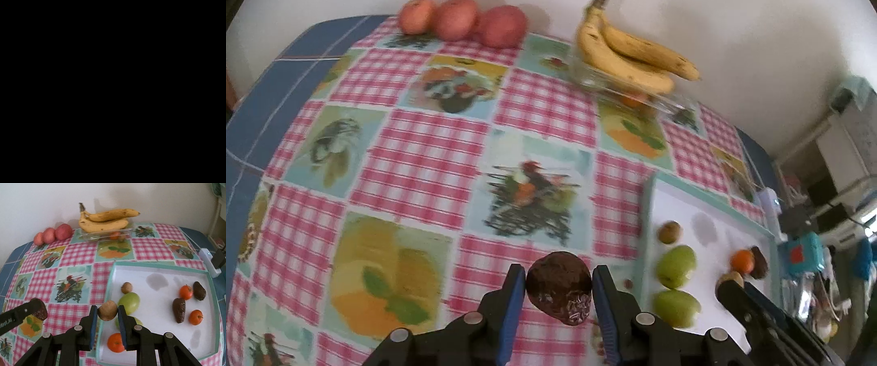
### what is distance between the checkered table at (80, 253) and the kiwi at (108, 310)
10.8 inches

### For this image, determine the depth of the kiwi at (108, 310).
4.6 inches

### Please tell me the depth of the point at (119, 363) as seen from the camera.
6.0 inches

### Let me check the distance from the point at (180, 212) to the point at (181, 249).
9.3 inches

### From the camera's viewpoint, is the point at (27, 227) closer in than the point at (180, 212)? Return a boolean.
false

### Can you tell how far the checkered table at (80, 253) is from the camera?
13.4 inches

### depth of the point at (133, 285)
9.9 inches

### how far away is the point at (29, 312) from the point at (133, 285)
8.8 inches

